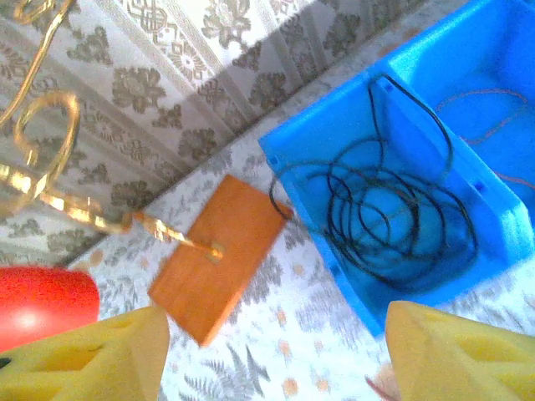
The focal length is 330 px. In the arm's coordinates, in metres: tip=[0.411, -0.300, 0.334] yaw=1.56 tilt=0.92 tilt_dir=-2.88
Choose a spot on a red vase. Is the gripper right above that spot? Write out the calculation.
Red vase: at (38, 302)
Going straight down, the gripper lands at: (368, 337)
Error right in the picture ≈ -0.234 m
Error up in the picture ≈ 0.024 m
Picture right, in the arm's axes = (cos(yaw), sin(yaw)) = (cos(1.56), sin(1.56)) = (0.011, 1.000)
Picture up, in the arm's axes = (-sin(yaw), cos(yaw)) = (-1.000, 0.011)
Move = error right × picture right + error up × picture up = -0.234 × (0.011, 1.000) + 0.024 × (-1.000, 0.011) = (-0.027, -0.234) m
Goal = tip + move = (0.411, -0.300) + (-0.027, -0.234) = (0.384, -0.534) m
Length of the move = √((-0.027)² + (-0.234)²) = 0.236 m
Lined up (within 0.02 m)? 0.236 ≥ 0.02, so no
